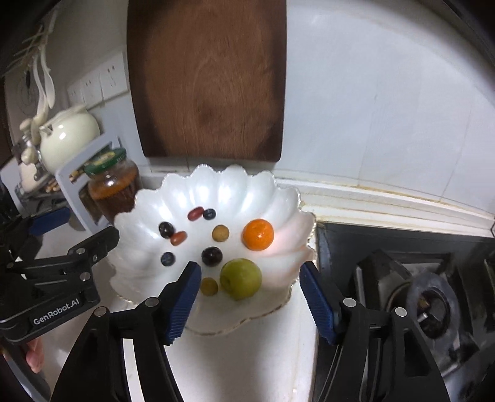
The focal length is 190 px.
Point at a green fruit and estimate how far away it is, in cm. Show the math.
Location: (240, 279)
Opposite edges: (225, 264), (256, 292)
Apparent size = sqrt((256 - 225)^2 + (292 - 264)^2) = 42 px
Actual size: about 4.8 cm
Distance = focal length * actual size / apparent size = 190 * 4.8 / 42 = 21.7 cm
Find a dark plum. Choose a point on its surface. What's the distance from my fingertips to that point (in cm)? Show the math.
Where the fingertips would meet: pixel (251, 265), depth: about 12.9 cm
Dark plum: pixel (212, 256), depth: about 24.7 cm
Ahead = object depth - fingertip depth = 24.7 - 12.9 = 11.8 cm
Right of the fingertips: about -5.1 cm
Down from the fingertips: about 2.2 cm
Straight-line distance = sqrt(ahead^2 + right^2 + down^2) = sqrt(11.8^2 + (-5.1)^2 + 2.2^2) = 13.0 cm
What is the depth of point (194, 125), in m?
0.277
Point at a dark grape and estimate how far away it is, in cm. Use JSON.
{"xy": [166, 229], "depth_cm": 28.1}
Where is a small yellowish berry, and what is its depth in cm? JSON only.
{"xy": [209, 286], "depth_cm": 21.7}
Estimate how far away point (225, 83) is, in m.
0.225
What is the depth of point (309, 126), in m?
0.275
